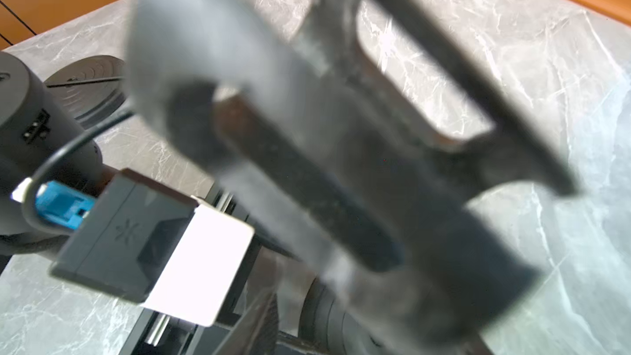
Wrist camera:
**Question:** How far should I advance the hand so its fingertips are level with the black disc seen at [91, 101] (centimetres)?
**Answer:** around 24.9cm

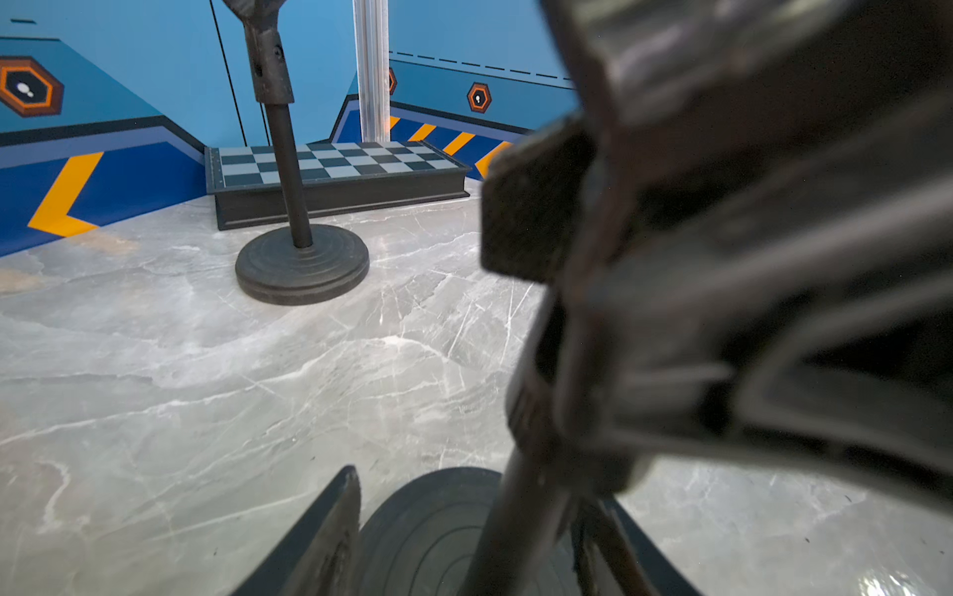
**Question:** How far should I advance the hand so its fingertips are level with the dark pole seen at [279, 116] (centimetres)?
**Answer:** around 21.4cm

